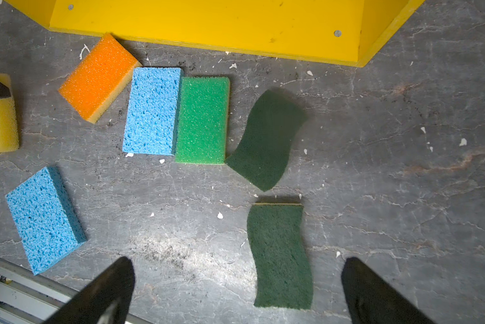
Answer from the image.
Q: fingertips to the wavy dark green sponge @ (272, 222), forward component along the gripper's axis only? No need to be exact. Spell it out.
A: Thirteen centimetres.
Q: How far must the arm move sideways so the gripper is aligned with the bright green sponge @ (205, 91)? No need to be exact. Spell it out.
A: Left: five centimetres.
Q: Along the gripper's axis, how far is the light blue sponge @ (45, 218) ahead of the jaws? No need to be exact. Spell it out.
A: Seventeen centimetres.
Q: From the tips of the fingers, how far is it to the orange sponge @ (100, 77)? No need to be exact. Spell it out.
A: Thirty-four centimetres.
Q: Gripper needs to go left or right to reach the light blue sponge @ (45, 218)?
A: Left.
Q: How much lateral travel brings the tool tip in line with the wavy dark green sponge @ (272, 222)? No need to be exact. Spell it out.
A: Right: four centimetres.
Q: How far does the arm still need to advance before the fingertips are even with the bright green sponge @ (205, 91)? No need to be exact. Spell it out.
A: Twenty-four centimetres.
